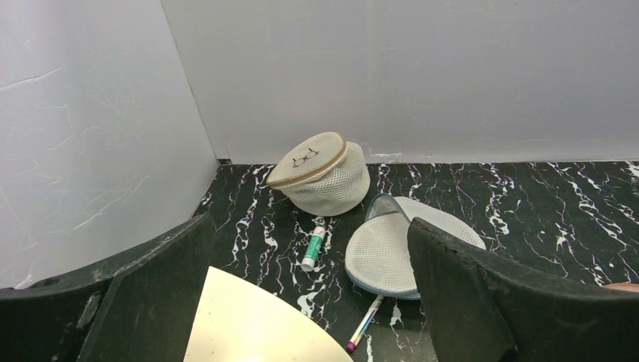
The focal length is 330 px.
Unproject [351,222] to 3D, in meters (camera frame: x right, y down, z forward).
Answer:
(0.067, 0.067, 0.583)

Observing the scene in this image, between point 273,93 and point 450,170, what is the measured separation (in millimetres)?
400

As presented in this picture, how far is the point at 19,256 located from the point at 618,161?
0.975m

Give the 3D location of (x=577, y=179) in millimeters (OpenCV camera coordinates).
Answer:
(495, -8, 603)

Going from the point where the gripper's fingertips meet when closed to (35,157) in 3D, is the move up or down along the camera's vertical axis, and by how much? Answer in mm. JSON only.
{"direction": "up", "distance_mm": 50}

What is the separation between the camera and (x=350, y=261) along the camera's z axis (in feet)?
1.551

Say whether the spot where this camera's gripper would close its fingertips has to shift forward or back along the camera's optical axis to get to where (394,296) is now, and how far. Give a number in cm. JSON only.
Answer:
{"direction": "forward", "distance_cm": 26.8}

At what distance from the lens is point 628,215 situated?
0.527 meters

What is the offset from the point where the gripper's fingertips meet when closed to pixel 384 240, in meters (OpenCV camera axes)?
(0.110, 0.067, 0.347)

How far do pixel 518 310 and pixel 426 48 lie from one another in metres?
0.611

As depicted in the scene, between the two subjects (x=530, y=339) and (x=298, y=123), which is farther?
(x=298, y=123)

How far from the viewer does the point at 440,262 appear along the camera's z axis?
10.9 centimetres

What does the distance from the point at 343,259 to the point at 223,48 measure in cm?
46.5

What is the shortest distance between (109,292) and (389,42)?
2.034 ft

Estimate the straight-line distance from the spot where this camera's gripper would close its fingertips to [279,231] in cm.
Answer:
44.3

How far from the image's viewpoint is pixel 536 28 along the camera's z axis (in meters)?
0.545

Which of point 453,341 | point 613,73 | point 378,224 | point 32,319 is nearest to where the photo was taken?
point 32,319

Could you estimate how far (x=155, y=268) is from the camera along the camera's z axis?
3.77 inches

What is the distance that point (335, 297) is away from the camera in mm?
469

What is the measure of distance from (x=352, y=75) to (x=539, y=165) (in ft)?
1.372

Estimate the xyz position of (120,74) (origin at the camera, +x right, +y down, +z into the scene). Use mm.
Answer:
(-301, -171, 501)

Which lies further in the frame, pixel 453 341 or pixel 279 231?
pixel 279 231

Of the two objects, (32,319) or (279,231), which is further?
(279,231)

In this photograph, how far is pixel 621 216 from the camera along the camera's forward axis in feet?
1.721

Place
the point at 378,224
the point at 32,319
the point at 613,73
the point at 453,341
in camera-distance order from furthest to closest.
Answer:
the point at 613,73
the point at 378,224
the point at 453,341
the point at 32,319

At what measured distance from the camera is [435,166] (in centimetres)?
68.5

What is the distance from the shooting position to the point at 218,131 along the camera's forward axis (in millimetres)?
763
